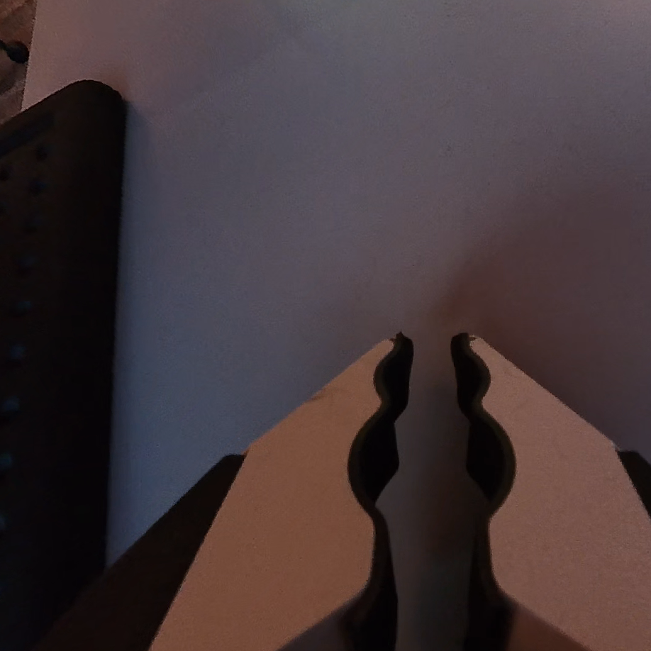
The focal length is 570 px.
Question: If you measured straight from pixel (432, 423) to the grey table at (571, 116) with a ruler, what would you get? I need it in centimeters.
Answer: About 10.3 centimetres.

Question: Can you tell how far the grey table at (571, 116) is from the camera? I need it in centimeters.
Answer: About 17.0 centimetres.

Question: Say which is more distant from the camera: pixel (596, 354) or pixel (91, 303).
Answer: Pixel (91, 303).

